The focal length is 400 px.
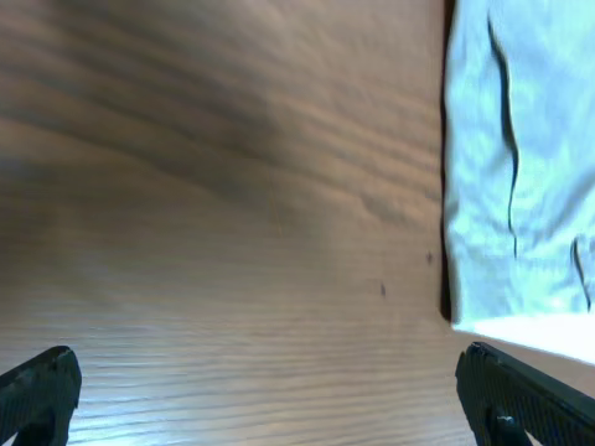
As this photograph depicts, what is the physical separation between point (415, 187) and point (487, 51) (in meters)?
0.12

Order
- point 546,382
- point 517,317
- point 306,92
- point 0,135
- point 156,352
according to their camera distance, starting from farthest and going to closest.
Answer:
point 517,317 → point 306,92 → point 156,352 → point 0,135 → point 546,382

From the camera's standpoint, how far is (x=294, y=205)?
7.47 inches

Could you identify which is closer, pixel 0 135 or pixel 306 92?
pixel 0 135

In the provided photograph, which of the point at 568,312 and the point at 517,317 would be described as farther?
the point at 568,312

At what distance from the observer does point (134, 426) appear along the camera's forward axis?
14.7 cm

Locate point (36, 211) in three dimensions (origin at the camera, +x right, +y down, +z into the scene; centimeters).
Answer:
(-9.2, -0.4, 13.5)

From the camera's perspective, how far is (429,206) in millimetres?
236

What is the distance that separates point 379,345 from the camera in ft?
0.69

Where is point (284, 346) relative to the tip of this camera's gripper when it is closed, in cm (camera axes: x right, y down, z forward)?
(0.1, 2.2, 8.7)

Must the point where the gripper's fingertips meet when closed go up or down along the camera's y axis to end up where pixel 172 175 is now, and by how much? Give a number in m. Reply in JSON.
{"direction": "up", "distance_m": 0.053}

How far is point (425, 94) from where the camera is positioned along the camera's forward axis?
9.51 inches

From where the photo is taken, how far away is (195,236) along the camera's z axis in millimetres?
164

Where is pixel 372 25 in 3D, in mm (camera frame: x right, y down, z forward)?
(41, -109, 224)

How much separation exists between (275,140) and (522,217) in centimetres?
19.0

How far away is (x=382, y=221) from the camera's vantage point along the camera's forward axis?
21.7 centimetres

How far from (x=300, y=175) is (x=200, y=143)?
50 millimetres

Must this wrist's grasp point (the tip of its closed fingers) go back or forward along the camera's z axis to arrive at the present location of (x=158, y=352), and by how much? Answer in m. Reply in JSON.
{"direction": "forward", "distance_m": 0.058}

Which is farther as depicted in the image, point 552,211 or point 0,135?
point 552,211

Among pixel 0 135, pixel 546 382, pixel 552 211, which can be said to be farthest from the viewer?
pixel 552 211

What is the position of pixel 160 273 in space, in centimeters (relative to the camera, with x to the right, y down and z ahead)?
(-5.4, 2.0, 15.6)

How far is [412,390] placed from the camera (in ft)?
0.72

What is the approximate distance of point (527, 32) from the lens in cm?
29.5

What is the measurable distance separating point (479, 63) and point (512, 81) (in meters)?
0.03

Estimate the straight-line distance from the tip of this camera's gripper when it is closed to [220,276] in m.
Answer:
0.08

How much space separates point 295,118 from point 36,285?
130 mm

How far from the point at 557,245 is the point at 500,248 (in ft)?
0.22
